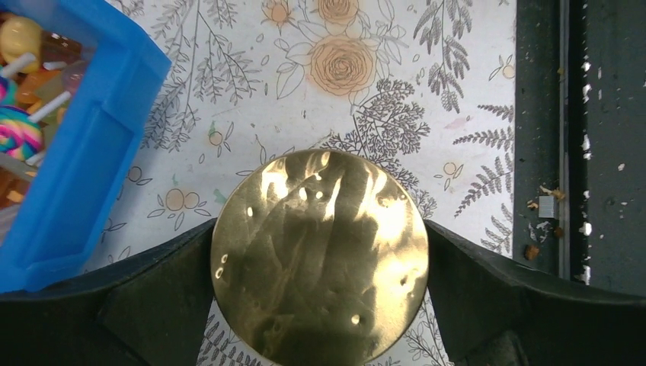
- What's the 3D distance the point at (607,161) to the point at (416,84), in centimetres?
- ~12.2 centimetres
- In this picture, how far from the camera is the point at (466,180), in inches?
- 7.6 inches, roughly.
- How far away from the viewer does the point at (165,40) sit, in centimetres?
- The point at (165,40) sits about 20.5 centimetres away.
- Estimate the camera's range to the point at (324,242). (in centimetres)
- 11.2 centimetres or so.
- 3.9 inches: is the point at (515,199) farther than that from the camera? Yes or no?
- yes
